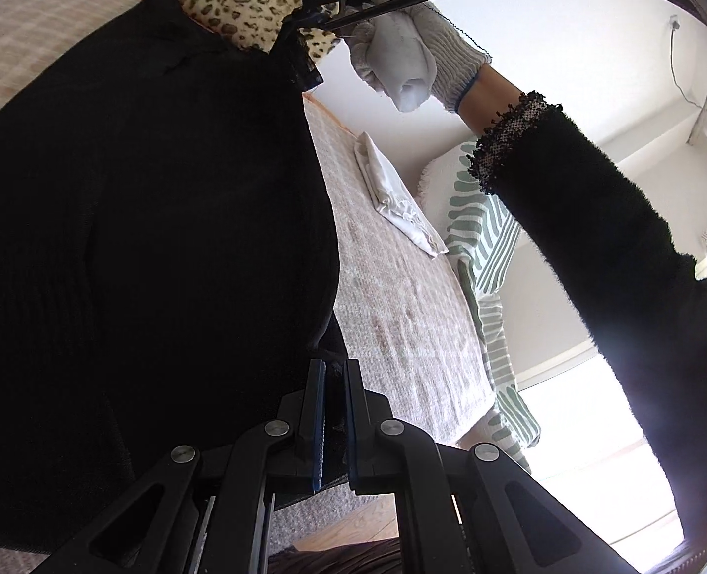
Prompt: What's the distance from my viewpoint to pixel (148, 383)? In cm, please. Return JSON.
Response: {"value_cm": 8.3}

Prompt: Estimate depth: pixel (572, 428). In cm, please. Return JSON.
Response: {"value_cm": 116.1}

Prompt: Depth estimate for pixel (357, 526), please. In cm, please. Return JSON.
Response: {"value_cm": 54.6}

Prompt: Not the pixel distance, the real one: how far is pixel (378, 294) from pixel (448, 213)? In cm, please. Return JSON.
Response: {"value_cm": 59.4}

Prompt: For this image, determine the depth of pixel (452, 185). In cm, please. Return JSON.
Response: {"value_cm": 79.7}

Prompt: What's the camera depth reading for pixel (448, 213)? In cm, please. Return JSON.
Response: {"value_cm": 80.1}

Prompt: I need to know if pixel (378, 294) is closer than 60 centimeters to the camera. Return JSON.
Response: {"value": true}

